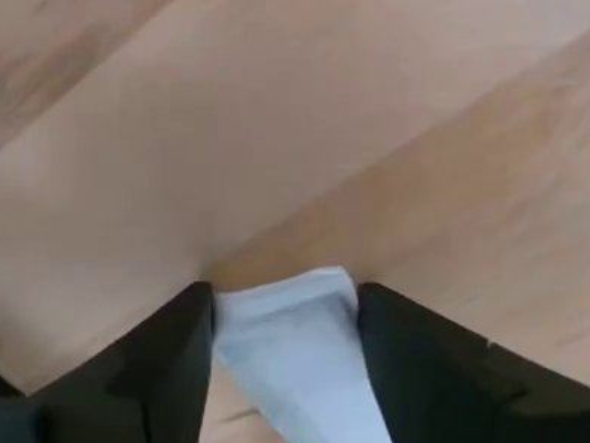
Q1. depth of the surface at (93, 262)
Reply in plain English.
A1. From the viewpoint of this photo, the surface at (93, 262) is 108 millimeters away.

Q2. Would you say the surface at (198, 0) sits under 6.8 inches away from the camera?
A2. yep

